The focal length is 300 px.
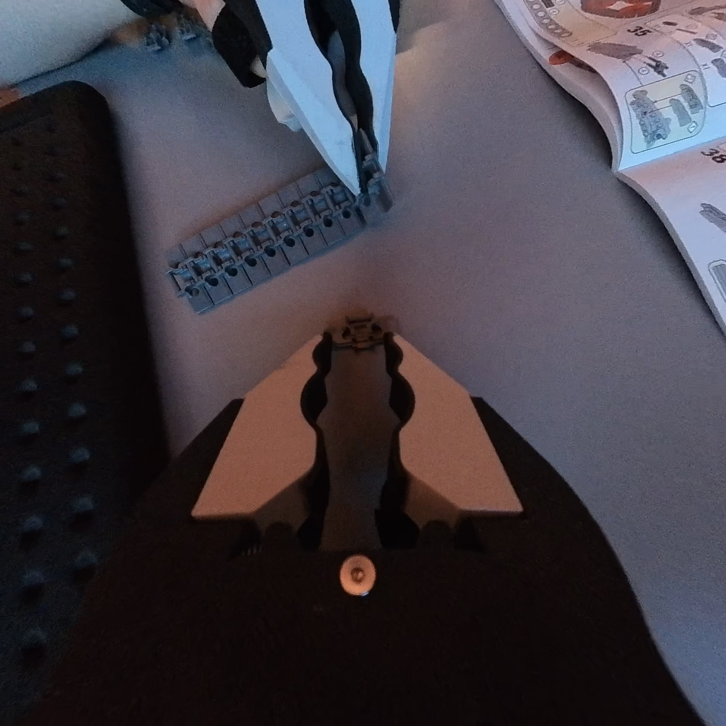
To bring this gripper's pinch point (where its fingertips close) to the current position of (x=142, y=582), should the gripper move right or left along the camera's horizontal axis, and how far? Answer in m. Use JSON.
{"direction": "left", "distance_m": 0.037}

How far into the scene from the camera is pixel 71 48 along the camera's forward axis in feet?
0.777

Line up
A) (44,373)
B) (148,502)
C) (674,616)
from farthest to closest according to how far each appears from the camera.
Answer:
(44,373), (674,616), (148,502)

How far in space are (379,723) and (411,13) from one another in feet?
1.135

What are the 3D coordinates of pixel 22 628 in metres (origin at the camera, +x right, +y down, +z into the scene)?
(-0.136, 0.106, 0.121)

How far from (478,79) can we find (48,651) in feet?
1.189

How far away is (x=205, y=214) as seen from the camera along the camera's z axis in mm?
192

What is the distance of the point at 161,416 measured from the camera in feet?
0.525

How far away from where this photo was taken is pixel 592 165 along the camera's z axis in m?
0.172

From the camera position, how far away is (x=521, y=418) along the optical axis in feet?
0.469

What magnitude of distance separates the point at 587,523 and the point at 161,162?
28.8 centimetres

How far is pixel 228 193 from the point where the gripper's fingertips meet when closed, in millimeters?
133

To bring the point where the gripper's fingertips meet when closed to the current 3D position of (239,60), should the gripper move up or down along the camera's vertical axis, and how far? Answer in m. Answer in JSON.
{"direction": "up", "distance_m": 0.136}

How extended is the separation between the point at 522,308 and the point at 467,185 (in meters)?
0.081

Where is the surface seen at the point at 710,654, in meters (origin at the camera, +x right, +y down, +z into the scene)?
(0.130, 0.109, 0.114)

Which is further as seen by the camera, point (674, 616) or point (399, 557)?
point (674, 616)

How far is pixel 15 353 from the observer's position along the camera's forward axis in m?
0.154

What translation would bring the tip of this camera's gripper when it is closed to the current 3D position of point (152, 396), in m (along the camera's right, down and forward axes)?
(-0.109, 0.031, 0.006)

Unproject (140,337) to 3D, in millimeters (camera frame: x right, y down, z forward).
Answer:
(-122, -14, 167)

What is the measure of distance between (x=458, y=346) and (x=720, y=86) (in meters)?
0.187

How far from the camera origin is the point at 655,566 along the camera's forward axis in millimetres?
123

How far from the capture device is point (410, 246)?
0.563ft

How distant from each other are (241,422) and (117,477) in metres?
0.096

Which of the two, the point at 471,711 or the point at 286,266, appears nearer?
the point at 471,711

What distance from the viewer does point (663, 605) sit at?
12.0cm

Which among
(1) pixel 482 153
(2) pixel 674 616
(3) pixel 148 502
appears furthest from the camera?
(1) pixel 482 153

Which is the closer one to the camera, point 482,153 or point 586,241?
point 586,241
